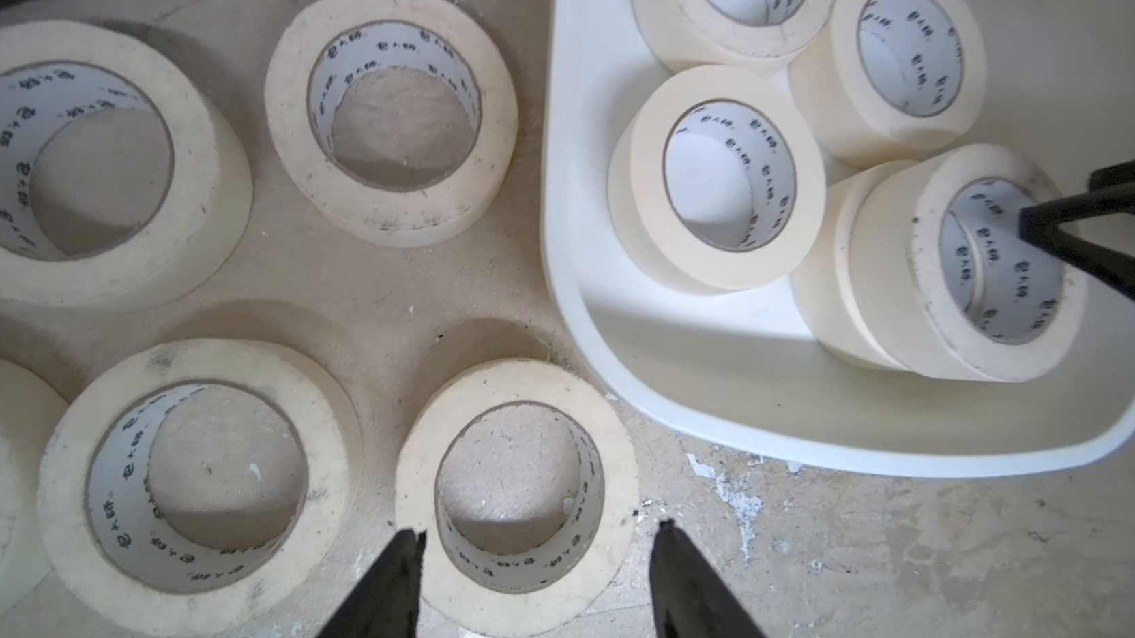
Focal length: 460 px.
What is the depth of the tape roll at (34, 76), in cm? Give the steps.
True size: about 11.3 cm
Edge pixels: (73, 22), (73, 305)
Size in the image = 305 - 22 = 283 px
Distance from the camera = focal length * true size / size in the image = 460 * 11.3 / 283 = 18.4 cm
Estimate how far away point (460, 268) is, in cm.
25.4
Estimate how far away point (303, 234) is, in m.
0.24
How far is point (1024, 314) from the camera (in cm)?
24.8
